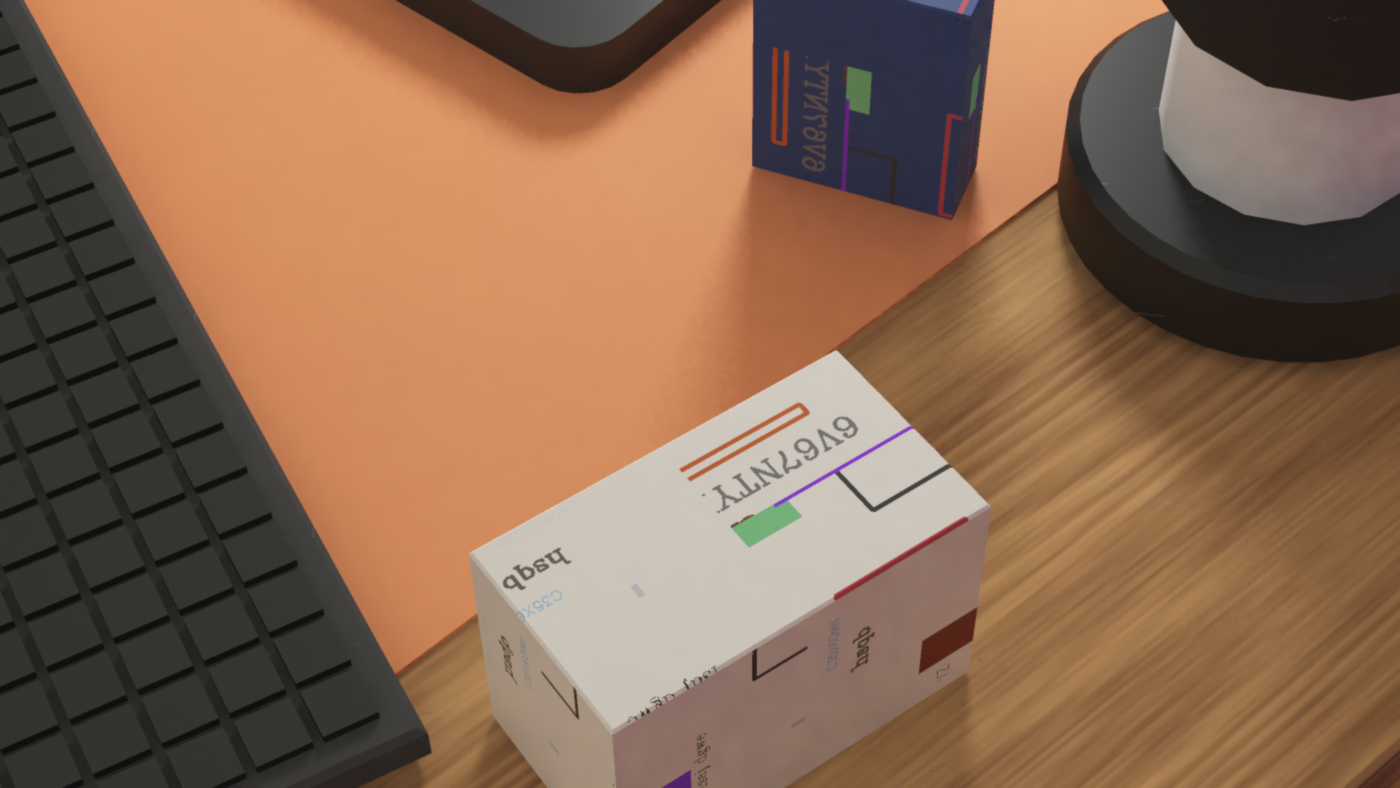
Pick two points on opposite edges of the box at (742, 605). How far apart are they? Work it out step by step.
Physical span ≈ 14.1 cm
Opposite edges: (509, 735), (966, 482)
Apparent span = √((966 − 509)² + (735 − 482)²) = 522 px
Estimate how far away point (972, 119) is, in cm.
73.9
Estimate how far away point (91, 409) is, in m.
0.688
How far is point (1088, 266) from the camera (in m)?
0.736
